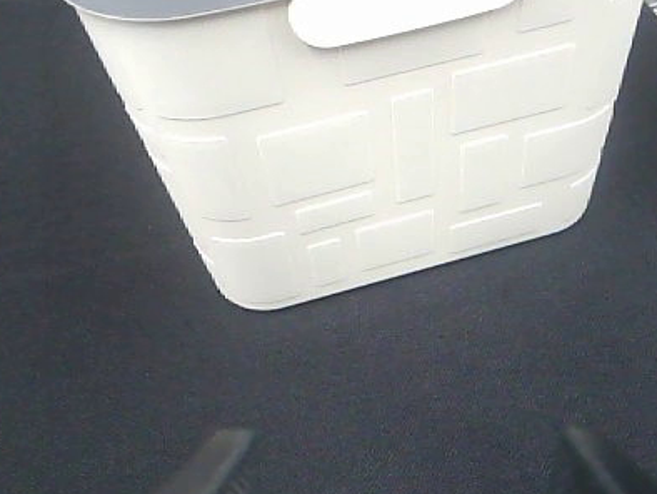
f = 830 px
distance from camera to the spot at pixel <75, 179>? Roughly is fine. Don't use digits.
Forty-nine centimetres

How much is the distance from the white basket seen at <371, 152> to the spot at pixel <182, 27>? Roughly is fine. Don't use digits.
Nine centimetres

